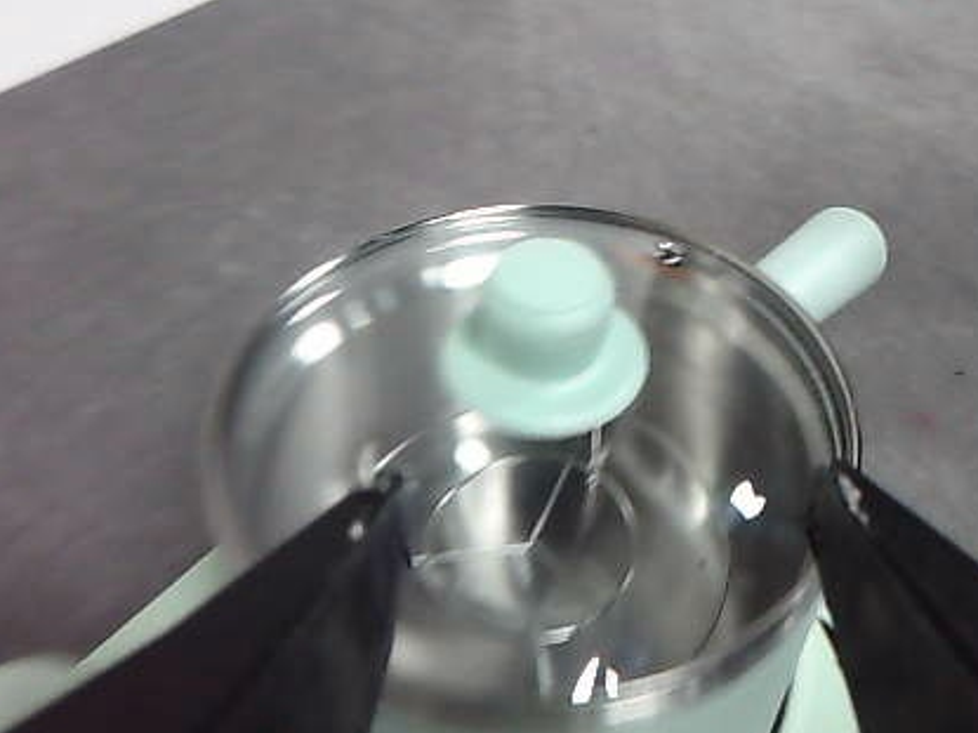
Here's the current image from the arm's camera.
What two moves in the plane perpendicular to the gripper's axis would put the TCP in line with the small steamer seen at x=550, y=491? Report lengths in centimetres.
2.1 centimetres left, 11.7 centimetres down

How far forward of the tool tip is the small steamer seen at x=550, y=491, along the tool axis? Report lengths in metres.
Around 0.179 metres

